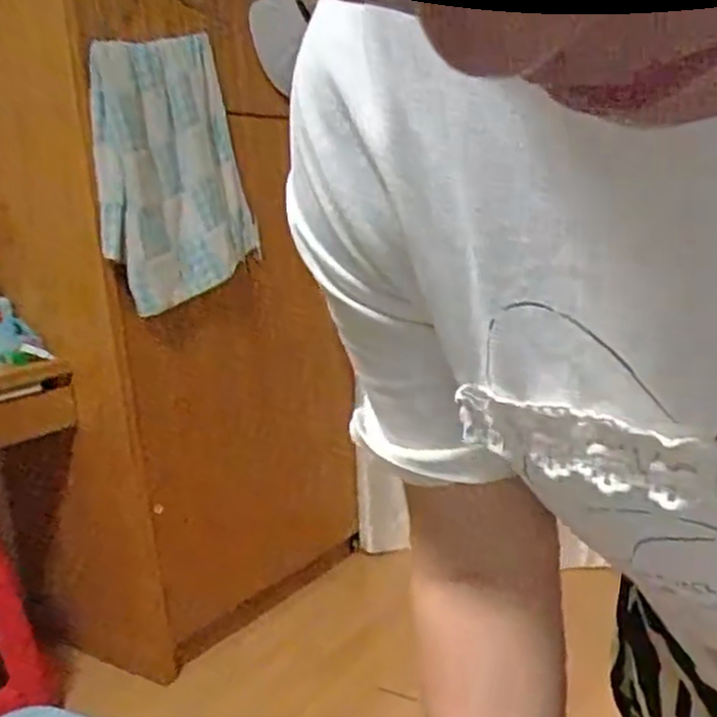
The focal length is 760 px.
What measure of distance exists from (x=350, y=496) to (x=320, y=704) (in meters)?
0.71

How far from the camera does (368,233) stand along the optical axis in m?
0.29

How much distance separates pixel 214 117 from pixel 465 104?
64.64 inches

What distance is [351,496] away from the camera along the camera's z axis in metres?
2.48

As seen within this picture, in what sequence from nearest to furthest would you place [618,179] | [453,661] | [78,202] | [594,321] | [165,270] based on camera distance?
1. [618,179]
2. [594,321]
3. [453,661]
4. [78,202]
5. [165,270]

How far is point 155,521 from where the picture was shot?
5.864 feet

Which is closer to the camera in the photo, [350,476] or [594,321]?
[594,321]

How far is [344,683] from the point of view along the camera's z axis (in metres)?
1.98

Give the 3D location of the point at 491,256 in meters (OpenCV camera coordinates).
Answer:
(0.047, -0.036, 0.269)

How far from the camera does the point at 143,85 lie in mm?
1594

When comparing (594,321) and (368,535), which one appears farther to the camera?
(368,535)

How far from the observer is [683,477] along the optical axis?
0.855 feet

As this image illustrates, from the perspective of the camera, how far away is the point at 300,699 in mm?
1891

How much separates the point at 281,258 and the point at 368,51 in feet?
6.12

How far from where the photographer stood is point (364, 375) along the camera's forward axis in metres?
0.35

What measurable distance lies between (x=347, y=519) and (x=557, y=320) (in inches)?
89.87

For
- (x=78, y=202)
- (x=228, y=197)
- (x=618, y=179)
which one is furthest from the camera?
(x=228, y=197)

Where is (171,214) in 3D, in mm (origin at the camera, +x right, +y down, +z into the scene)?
(-410, -314, 1668)

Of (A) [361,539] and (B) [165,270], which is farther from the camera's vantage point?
(A) [361,539]

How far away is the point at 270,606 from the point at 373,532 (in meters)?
0.39

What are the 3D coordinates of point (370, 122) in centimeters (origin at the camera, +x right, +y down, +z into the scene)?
(0.4, -8.4, 27.0)

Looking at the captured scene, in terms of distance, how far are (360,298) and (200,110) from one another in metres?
1.56

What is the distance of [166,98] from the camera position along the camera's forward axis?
1.64 m
